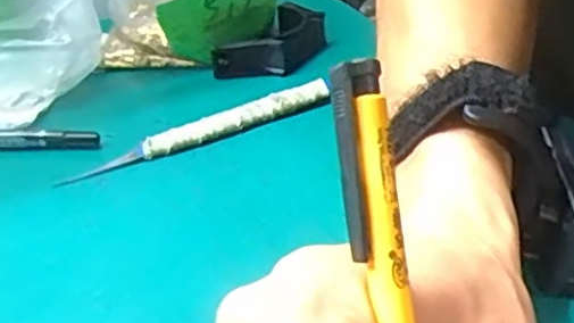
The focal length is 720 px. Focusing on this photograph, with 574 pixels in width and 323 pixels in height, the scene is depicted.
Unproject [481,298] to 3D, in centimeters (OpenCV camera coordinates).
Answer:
(4.7, 3.3, 17.4)

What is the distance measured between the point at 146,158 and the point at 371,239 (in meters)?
0.224

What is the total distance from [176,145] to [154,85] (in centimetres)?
8.7

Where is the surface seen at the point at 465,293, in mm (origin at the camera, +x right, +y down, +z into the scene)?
(43, 32, 171)

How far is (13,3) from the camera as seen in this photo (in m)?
0.395

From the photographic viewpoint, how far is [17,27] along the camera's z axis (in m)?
0.391

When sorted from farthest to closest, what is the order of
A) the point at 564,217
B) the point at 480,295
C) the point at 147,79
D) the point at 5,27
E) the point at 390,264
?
the point at 147,79, the point at 5,27, the point at 564,217, the point at 480,295, the point at 390,264

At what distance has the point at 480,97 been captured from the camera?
0.234m

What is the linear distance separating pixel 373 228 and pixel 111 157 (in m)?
0.234

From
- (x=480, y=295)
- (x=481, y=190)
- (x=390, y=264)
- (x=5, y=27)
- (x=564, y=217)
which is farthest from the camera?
(x=5, y=27)

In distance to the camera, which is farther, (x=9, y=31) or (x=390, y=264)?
(x=9, y=31)

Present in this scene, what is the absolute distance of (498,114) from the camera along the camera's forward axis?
0.234 m

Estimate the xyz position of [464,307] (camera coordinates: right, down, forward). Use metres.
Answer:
(0.042, 0.035, 0.170)

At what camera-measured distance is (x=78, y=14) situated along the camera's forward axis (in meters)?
0.410

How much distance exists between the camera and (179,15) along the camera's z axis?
0.439m

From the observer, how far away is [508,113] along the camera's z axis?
23.4 cm

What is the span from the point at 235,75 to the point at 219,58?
0.046ft

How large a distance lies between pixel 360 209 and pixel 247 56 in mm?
293

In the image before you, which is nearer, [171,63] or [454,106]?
[454,106]

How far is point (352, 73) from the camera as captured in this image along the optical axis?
0.152 meters

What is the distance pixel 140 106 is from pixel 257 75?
0.072m

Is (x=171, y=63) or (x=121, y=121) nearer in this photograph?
(x=121, y=121)

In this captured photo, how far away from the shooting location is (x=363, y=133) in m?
0.152
